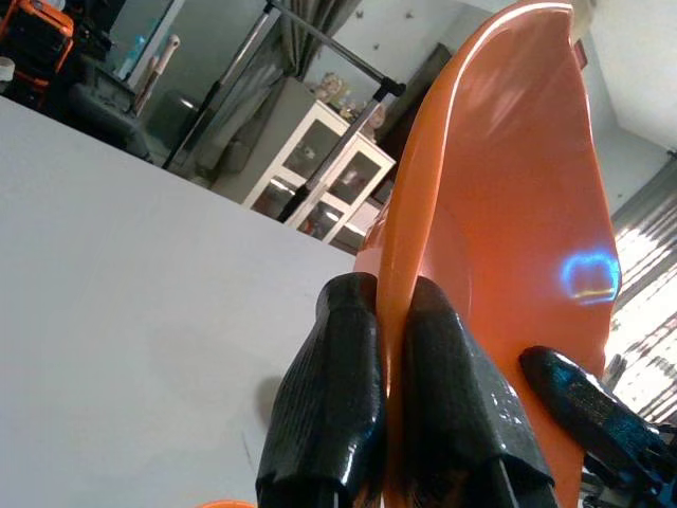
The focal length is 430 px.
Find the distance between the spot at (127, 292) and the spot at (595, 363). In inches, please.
13.4 in

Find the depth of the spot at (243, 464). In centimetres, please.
29.9 cm

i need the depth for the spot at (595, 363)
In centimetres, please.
21.6 cm

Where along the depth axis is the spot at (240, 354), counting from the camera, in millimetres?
395 mm

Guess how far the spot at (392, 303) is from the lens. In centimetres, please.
7.5 cm

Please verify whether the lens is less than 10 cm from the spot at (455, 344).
yes

